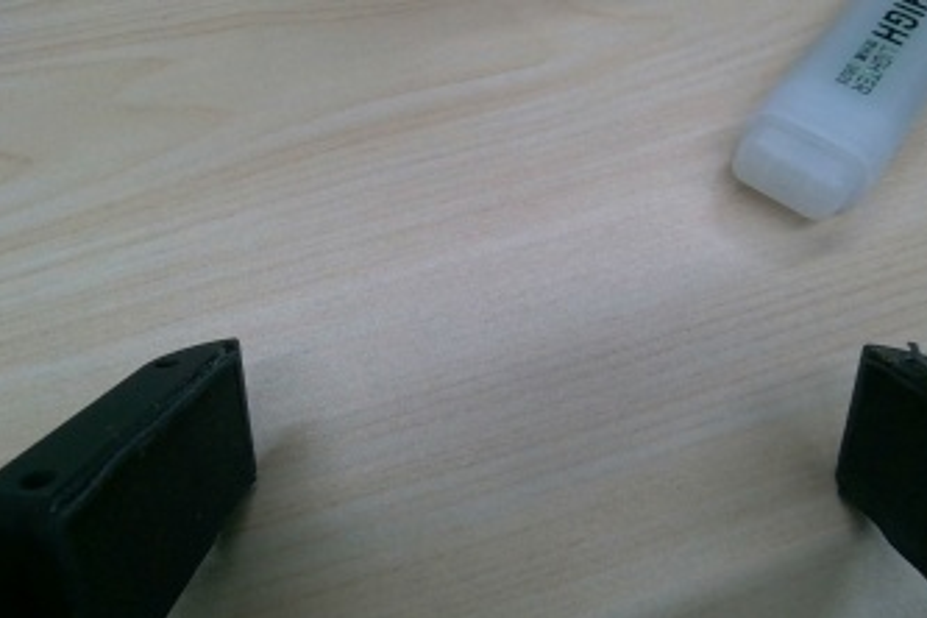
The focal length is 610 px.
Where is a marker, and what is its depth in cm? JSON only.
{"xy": [828, 129], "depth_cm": 10.8}
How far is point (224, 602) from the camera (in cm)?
9.4
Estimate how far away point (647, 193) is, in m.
0.122
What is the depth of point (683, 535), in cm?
9.6
